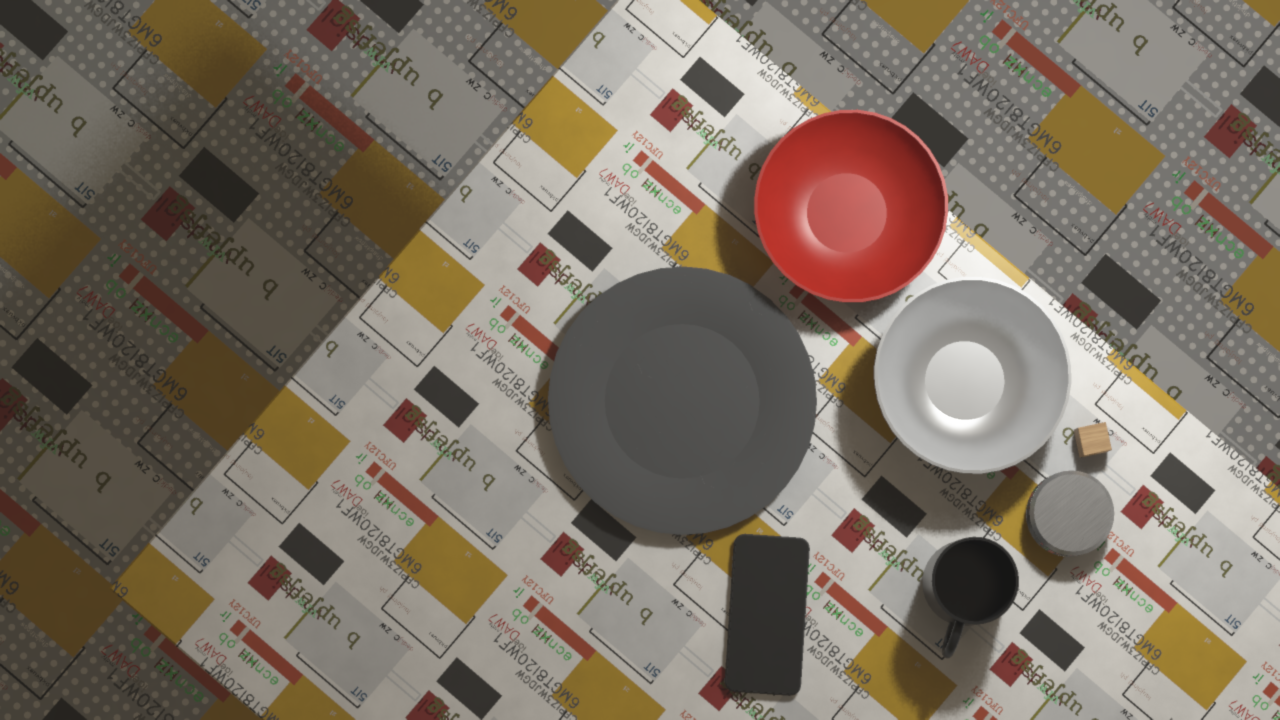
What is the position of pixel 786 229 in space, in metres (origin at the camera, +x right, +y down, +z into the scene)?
(0.148, -0.132, 3.555)

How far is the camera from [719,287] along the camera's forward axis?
354.7cm

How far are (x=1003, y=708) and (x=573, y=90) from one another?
75.8cm

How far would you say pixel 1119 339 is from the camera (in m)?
4.279

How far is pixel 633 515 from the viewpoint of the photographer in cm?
352.2

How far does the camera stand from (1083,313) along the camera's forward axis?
4.281 m

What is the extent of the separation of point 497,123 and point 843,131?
826mm

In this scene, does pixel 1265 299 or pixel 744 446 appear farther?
pixel 1265 299

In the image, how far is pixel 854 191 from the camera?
3.571 m

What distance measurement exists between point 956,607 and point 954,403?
20.5 centimetres

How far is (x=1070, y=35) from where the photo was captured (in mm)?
4313

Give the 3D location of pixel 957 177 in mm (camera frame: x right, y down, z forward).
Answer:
(386, -222, 4292)

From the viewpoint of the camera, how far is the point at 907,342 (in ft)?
11.612

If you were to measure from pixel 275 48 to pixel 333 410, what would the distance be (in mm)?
869

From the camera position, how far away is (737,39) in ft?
11.765

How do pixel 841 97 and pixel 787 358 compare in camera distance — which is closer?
pixel 787 358
